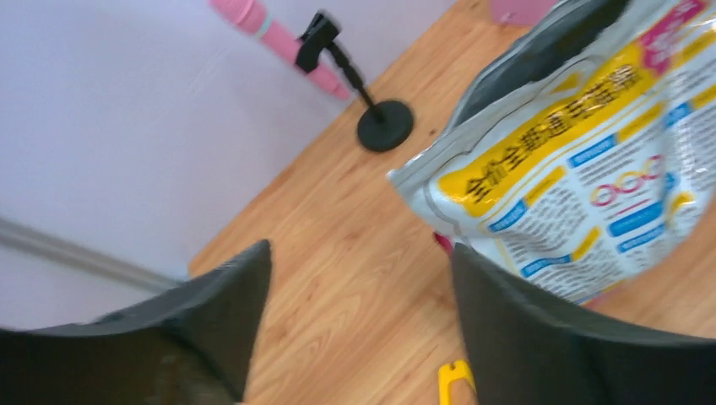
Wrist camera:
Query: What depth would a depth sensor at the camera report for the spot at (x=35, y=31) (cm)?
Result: 42.9 cm
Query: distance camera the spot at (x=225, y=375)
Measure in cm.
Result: 8.1 cm
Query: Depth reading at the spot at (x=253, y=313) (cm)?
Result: 10.1 cm
